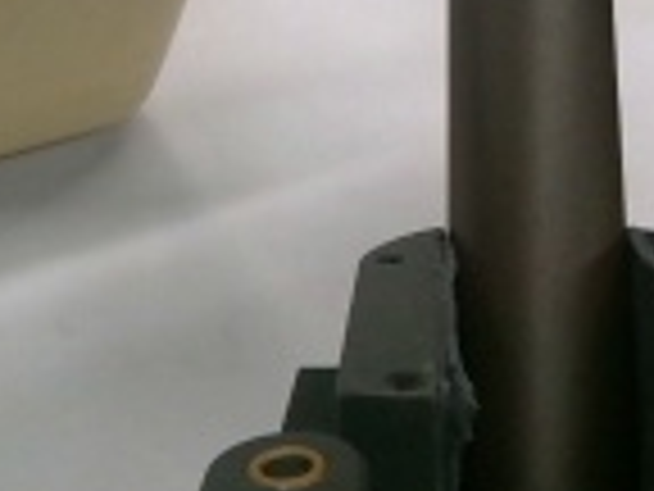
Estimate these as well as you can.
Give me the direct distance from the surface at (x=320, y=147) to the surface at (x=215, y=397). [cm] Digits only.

9.5

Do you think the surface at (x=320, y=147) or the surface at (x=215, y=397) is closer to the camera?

surface at (x=215, y=397)

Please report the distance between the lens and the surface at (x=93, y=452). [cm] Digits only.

20.4

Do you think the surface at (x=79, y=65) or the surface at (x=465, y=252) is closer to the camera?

surface at (x=465, y=252)

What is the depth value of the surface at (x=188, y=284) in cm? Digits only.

24.2

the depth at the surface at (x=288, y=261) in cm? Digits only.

25.8

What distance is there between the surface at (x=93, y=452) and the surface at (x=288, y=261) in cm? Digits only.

7.6

